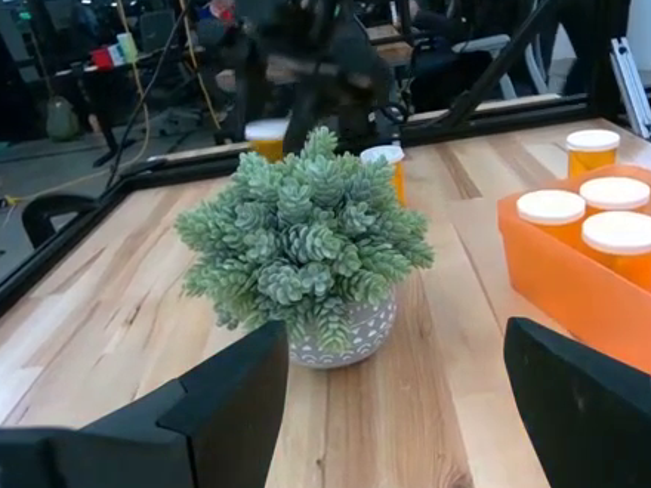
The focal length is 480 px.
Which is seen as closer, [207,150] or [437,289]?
[437,289]

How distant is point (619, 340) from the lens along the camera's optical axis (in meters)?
0.263

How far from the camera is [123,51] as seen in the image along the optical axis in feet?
11.777

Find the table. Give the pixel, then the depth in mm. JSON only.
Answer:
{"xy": [391, 358], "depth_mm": 325}

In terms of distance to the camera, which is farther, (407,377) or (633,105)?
(633,105)

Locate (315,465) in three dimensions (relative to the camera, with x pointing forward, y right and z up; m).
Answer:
(0.263, -0.005, -0.123)

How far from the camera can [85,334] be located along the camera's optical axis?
0.424 metres

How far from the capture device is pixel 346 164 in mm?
285

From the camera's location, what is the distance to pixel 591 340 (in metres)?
0.291

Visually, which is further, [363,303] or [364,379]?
[364,379]

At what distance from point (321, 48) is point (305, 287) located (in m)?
0.248

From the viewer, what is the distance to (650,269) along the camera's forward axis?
28.6 cm

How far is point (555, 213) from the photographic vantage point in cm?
32.0

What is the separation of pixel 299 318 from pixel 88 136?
4589 mm

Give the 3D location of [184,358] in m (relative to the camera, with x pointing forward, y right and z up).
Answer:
(0.370, -0.107, -0.088)

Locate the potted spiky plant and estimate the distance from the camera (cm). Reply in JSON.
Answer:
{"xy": [307, 244], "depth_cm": 25.7}

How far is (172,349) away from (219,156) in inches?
18.83

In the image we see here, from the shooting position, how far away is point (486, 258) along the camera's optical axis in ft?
1.348

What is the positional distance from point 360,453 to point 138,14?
410.0 cm
